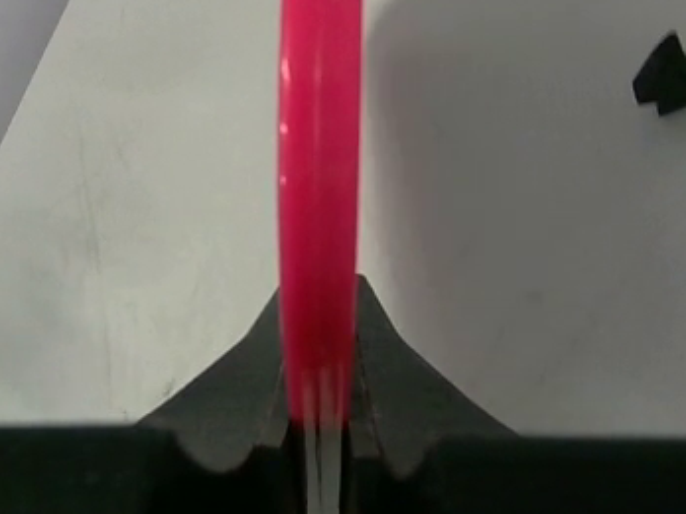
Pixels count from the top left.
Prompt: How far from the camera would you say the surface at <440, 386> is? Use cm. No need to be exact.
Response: About 9 cm

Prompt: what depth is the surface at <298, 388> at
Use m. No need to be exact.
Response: About 0.09 m

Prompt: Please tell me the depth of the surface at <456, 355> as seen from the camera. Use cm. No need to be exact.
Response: About 36 cm

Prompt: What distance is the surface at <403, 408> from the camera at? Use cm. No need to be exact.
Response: About 8 cm

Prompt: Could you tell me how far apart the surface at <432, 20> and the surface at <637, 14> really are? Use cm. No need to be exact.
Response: About 13 cm

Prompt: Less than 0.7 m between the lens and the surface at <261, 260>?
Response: Yes

